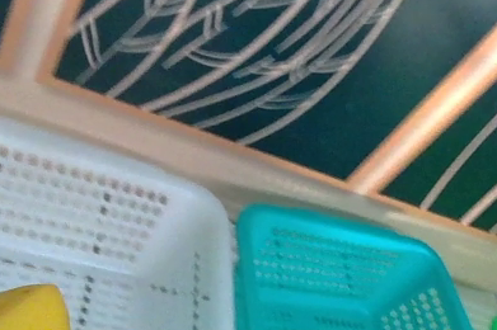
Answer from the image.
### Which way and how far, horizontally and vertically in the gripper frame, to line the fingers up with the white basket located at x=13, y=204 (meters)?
left by 0.234 meters, down by 0.157 meters

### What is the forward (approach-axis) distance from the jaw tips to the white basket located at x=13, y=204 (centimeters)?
25.6 centimeters

